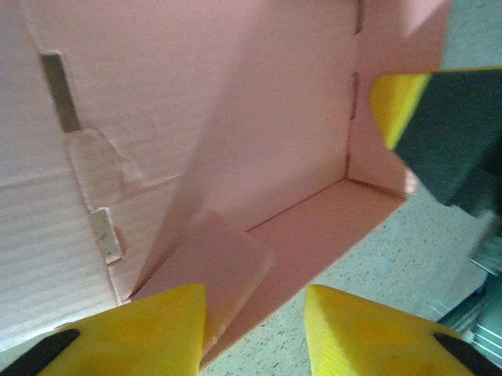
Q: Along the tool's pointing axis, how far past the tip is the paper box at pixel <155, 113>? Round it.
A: Roughly 4 centimetres.
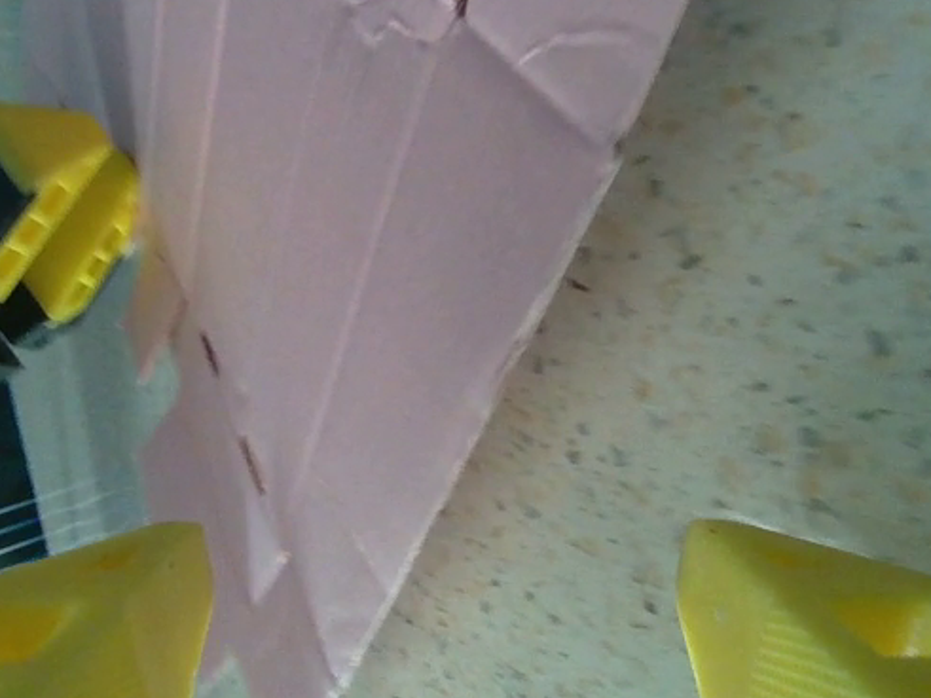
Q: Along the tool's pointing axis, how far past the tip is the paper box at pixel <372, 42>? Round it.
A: Roughly 8 centimetres.
